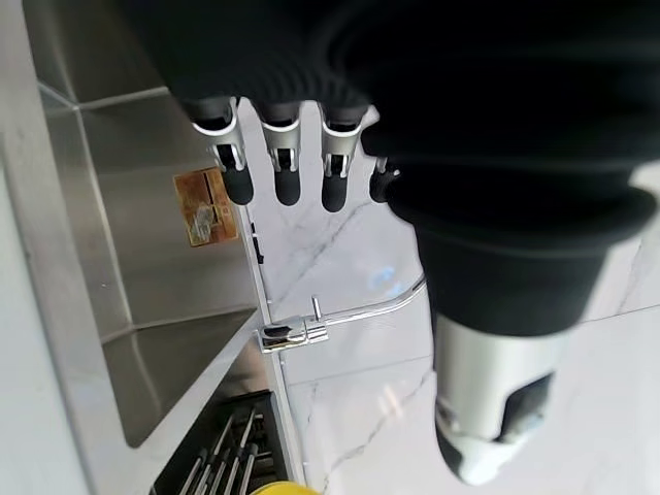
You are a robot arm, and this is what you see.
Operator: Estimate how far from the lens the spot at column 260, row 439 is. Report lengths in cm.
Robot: 45.5 centimeters
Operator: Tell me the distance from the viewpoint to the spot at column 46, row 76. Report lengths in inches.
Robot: 15.2 inches
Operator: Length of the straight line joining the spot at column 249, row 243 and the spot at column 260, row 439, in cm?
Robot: 29.8 centimeters
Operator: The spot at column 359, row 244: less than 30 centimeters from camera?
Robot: no
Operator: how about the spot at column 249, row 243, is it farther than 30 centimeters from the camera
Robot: yes
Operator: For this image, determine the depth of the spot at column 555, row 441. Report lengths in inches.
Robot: 25.6 inches
